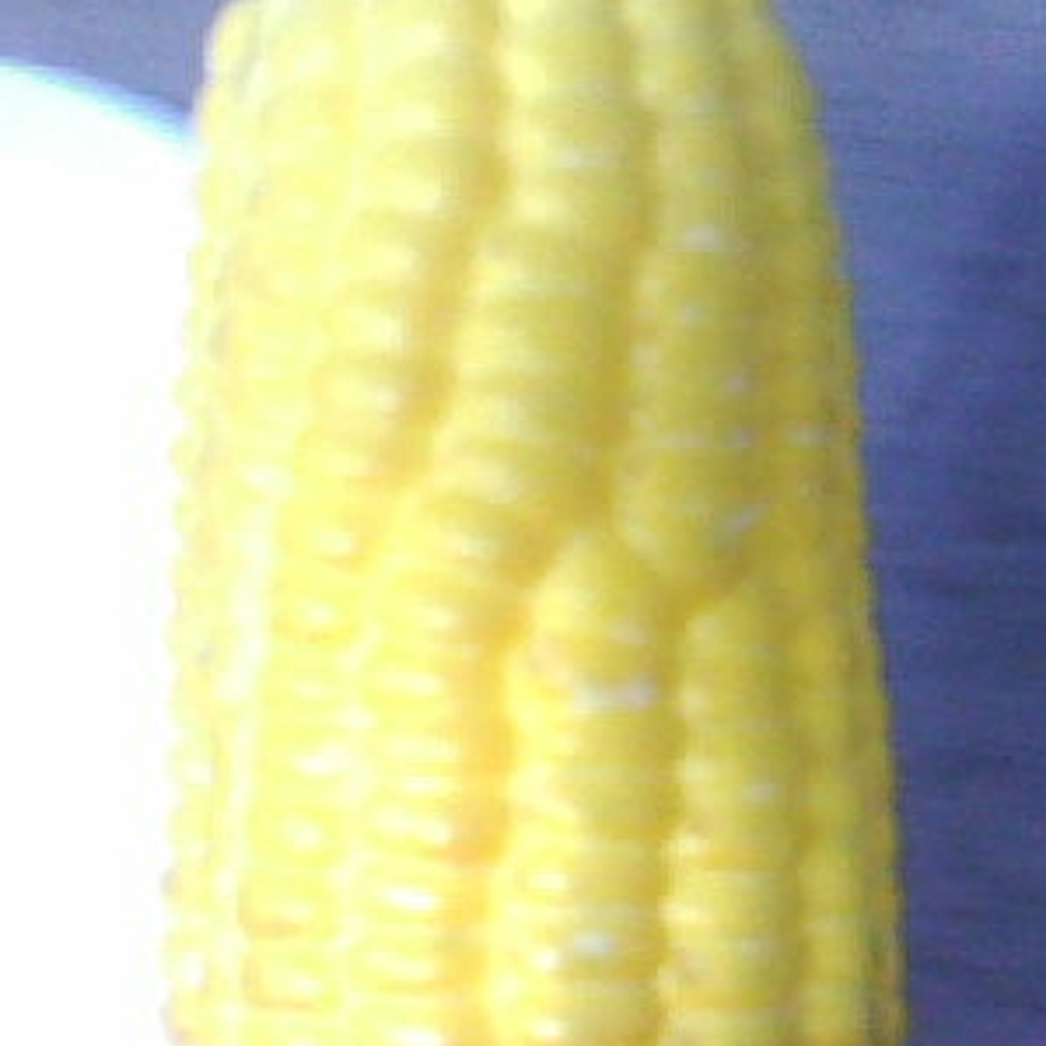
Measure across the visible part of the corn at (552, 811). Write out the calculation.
Physical size ≈ 4.0 cm
Edges: (176, 811), (886, 811)
Size in pixels = 886 - 176 = 710 px
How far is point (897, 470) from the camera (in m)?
0.22
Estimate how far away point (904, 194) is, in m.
0.22
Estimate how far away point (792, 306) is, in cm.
9.5
